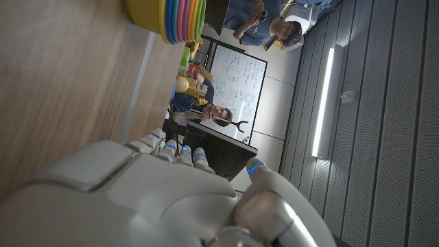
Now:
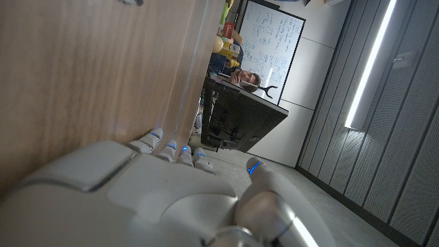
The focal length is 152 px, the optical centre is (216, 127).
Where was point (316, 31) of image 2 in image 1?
[277, 71]
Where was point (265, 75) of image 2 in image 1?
[237, 108]
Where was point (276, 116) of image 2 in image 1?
[246, 155]
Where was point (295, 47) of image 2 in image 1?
[261, 84]
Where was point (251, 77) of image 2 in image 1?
[223, 112]
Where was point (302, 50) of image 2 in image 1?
[267, 87]
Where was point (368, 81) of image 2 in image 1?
[324, 114]
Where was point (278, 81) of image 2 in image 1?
[249, 115]
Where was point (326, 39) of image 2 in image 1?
[286, 78]
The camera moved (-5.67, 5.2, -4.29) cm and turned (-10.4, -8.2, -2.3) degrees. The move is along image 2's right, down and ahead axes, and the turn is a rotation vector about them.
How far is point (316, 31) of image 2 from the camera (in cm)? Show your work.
Same point in image 1: (277, 71)
Lens distortion: small, but non-square pixels can throw off triangulation
Depth ≈ 222.2 cm
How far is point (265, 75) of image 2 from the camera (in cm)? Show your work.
Same point in image 1: (237, 108)
Lens distortion: small
With the camera's turn undone = (237, 108) rotated by (10.4, 8.2, 2.3) degrees = (263, 79)
Parallax in y = 79 − 75 = 4 px, too small to triangulate
Depth ≈ 201.9 cm
